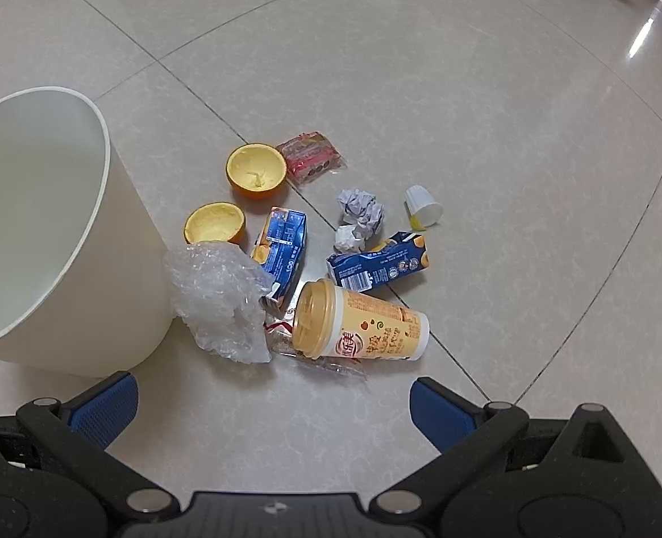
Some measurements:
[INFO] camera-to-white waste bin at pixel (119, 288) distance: 0.294 m.
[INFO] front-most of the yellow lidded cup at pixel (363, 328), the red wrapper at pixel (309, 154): The yellow lidded cup.
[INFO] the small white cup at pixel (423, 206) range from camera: 0.505 m.
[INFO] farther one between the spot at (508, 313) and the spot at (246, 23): The spot at (246, 23).
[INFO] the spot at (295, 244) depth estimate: 0.478 m.
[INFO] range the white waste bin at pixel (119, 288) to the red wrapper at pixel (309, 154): 0.326 m.
